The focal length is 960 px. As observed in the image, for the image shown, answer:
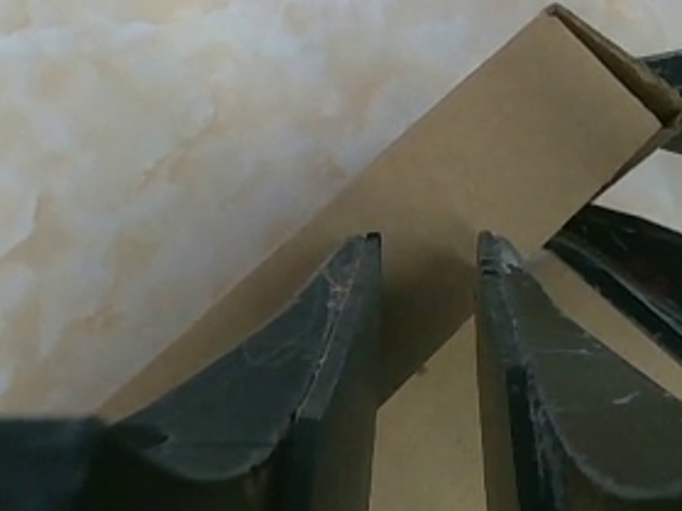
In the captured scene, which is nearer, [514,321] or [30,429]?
[30,429]

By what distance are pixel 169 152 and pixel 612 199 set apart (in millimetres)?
138

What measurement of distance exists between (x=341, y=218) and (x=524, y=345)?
0.06m

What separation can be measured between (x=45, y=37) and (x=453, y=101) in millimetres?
164

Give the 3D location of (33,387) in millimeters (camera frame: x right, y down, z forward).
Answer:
(-83, 35, 272)

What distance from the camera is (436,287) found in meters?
0.15

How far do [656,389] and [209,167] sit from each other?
0.692 feet

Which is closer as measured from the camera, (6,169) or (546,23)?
(546,23)

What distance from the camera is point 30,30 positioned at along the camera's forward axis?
0.921 ft

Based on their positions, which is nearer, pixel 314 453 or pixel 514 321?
pixel 314 453

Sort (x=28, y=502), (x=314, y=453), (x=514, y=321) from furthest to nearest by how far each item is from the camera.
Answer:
1. (x=514, y=321)
2. (x=314, y=453)
3. (x=28, y=502)

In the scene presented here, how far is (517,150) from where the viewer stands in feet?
0.52

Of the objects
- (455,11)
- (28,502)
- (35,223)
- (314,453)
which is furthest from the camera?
(455,11)

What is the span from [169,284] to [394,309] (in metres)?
0.14

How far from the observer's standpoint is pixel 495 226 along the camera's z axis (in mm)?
157

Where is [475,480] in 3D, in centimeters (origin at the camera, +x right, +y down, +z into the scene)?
(4.0, 6.5, 28.6)

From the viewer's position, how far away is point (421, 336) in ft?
0.50

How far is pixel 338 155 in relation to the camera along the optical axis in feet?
0.95

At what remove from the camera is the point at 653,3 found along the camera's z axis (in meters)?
0.31

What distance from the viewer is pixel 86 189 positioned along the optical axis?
279 millimetres

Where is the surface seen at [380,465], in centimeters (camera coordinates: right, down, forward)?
(1.2, 5.9, 28.2)

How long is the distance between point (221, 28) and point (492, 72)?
0.478ft

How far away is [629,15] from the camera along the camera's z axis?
30.8cm
